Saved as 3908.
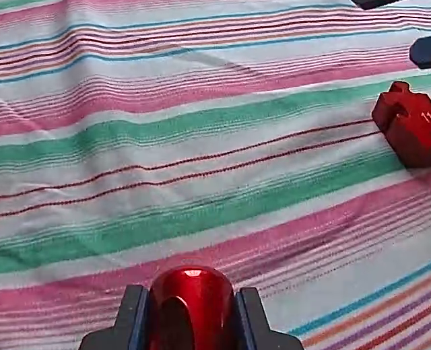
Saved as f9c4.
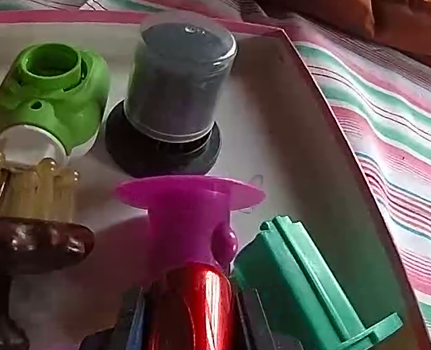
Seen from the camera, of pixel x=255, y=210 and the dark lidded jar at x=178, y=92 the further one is pixel x=255, y=210.
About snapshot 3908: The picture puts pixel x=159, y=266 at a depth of 13 centimeters.
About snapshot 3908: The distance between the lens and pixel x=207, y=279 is 11 centimeters.
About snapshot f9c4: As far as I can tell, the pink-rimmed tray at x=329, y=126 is 21 centimeters from the camera.
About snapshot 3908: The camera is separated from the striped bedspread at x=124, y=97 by 18 centimeters.
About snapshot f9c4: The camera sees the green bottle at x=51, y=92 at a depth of 16 centimeters.
